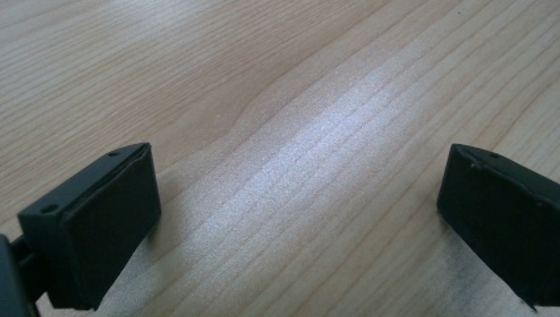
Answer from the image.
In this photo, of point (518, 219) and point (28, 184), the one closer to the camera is point (518, 219).
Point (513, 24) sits 13.0cm from the camera.
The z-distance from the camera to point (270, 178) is 10.0cm.
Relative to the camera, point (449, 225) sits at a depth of 9.4cm.
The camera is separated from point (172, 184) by 9.9cm.
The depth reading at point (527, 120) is 11.1cm.
